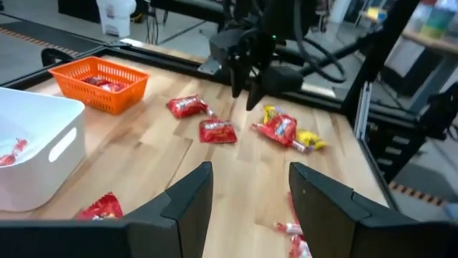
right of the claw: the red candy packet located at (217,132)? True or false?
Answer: false
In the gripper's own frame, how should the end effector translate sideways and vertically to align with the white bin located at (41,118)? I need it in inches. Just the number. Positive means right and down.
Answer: [-11.4, +1.7]
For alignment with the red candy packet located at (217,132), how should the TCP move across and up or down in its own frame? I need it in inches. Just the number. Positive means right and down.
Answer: [-1.5, +4.1]
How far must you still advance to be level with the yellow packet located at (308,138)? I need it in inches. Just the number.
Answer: 14.1
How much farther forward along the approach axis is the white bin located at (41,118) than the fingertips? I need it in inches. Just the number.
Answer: 8.9
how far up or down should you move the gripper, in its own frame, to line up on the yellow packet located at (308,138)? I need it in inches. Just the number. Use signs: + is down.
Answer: +5.0
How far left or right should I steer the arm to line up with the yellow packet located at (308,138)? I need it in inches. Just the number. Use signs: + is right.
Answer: +6.0
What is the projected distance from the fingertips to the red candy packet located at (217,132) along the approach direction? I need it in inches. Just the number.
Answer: 13.2
